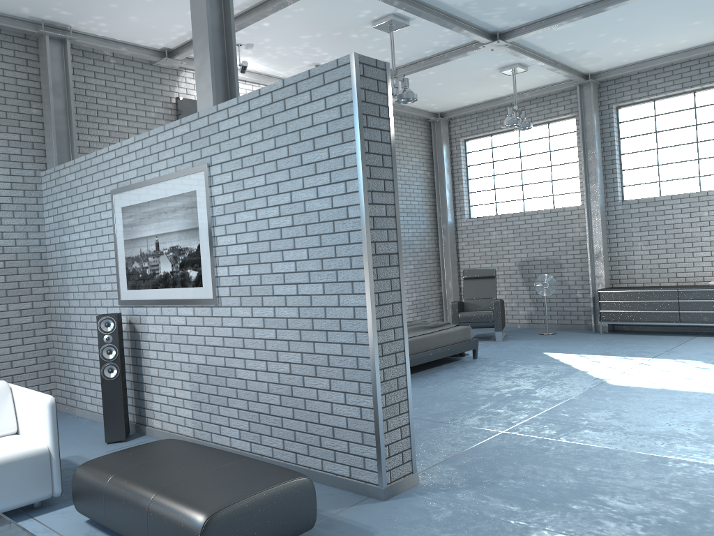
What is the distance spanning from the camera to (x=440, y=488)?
141 inches

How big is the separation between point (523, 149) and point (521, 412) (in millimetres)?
6760

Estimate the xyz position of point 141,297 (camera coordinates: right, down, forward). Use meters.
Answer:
(-1.80, 0.25, 5.15)

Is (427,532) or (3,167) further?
(3,167)

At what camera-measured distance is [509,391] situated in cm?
594

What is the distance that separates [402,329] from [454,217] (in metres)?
8.29

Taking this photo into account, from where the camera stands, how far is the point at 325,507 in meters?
3.42

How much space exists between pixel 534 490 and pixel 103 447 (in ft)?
11.1

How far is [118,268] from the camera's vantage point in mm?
5391

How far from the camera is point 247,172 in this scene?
4.13 m

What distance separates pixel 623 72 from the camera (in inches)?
364

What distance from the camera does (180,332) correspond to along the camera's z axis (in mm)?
4803

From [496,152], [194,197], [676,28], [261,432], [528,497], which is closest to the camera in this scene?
[528,497]

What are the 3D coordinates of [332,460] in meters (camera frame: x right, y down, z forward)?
(-0.14, 1.16, 3.72)

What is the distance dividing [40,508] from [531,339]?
724cm

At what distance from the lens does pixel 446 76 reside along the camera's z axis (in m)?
9.18

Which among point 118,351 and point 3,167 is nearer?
point 118,351

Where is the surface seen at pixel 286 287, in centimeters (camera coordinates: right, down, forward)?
(-44, 13, 392)

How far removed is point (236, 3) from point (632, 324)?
6908 millimetres

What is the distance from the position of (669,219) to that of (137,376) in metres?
7.73

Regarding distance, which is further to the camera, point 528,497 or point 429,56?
point 429,56

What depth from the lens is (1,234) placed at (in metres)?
6.18

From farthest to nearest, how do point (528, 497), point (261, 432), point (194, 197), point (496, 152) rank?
point (496, 152) > point (194, 197) > point (261, 432) > point (528, 497)
